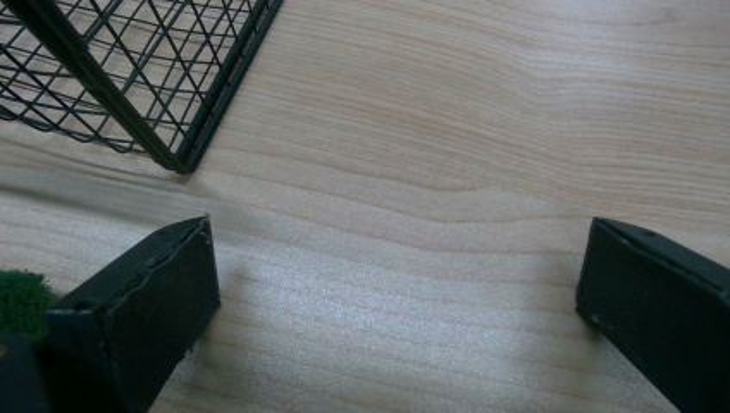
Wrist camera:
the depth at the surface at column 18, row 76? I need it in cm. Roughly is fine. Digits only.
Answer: 13
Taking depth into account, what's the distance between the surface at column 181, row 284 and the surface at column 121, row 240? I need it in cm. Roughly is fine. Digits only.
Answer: 5
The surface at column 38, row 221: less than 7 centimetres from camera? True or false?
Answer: false
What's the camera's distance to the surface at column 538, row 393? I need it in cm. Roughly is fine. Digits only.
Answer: 9
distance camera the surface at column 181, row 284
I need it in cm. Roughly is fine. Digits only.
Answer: 7
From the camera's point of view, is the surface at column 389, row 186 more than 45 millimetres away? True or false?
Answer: true
